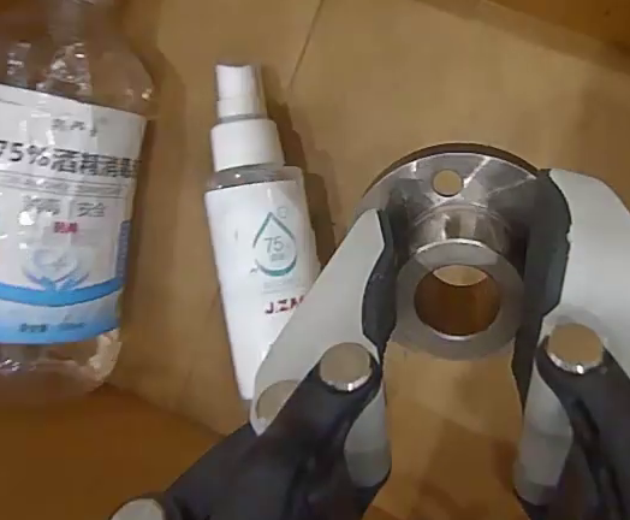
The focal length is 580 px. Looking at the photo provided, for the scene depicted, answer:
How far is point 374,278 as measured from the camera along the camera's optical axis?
0.348 feet

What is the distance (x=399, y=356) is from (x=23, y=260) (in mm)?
144

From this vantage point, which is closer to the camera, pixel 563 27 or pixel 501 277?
pixel 501 277

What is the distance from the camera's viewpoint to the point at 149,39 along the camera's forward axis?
0.273 metres

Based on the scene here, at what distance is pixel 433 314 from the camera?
12.7 centimetres

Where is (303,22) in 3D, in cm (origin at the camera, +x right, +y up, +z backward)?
(-0.7, 10.0, -24.7)

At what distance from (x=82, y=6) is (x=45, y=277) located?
0.109 metres

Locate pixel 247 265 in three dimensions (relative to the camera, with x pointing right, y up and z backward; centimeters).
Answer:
(-2.6, -0.2, -23.1)

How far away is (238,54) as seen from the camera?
0.851 feet

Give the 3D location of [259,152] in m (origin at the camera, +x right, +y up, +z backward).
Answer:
(-0.023, 0.041, -0.234)

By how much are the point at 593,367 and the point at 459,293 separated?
0.170ft

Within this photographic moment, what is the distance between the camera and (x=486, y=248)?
0.367 ft

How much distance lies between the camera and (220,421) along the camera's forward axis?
11.14 inches

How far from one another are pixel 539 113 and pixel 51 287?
19.6 cm

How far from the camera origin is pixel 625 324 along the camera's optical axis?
0.272 feet

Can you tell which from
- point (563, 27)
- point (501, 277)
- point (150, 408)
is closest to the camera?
point (501, 277)

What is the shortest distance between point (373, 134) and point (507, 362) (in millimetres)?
110

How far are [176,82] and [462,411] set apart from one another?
0.617ft

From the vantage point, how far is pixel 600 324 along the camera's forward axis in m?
0.084

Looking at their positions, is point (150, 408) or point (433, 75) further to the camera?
point (150, 408)

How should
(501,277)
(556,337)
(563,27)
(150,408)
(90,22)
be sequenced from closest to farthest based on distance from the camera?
(556,337), (501,277), (563,27), (90,22), (150,408)

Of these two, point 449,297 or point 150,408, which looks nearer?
point 449,297

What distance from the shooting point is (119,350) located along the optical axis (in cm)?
29.1
